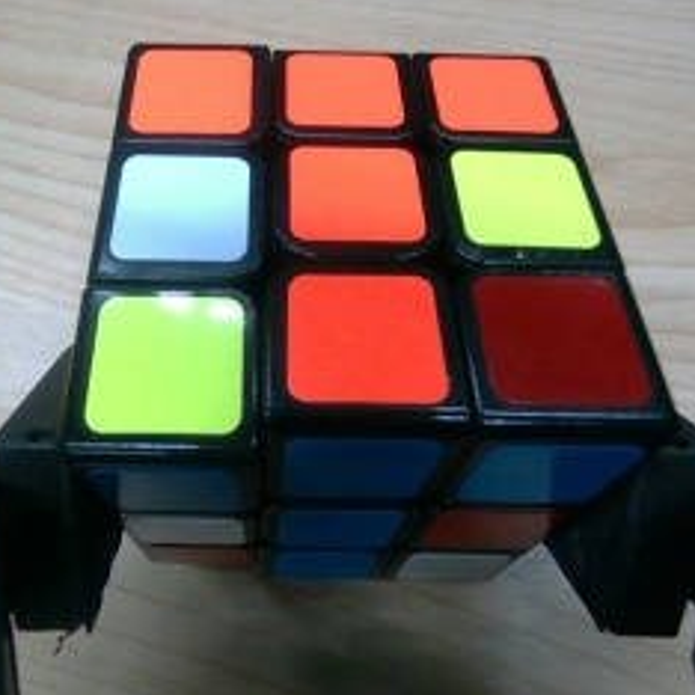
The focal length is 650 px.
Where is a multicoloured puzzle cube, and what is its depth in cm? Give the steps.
Pixel: (369, 384)
Edges: (85, 306), (643, 325)
Size in the image = sqrt((643 - 85)^2 + (325 - 306)^2) = 558 px
Physical size: about 5.3 cm
Depth = focal length * physical size / size in the image = 650 * 5.3 / 558 = 6.2 cm
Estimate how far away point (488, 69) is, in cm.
7.8
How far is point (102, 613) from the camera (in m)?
0.110
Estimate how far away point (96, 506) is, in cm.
6.9
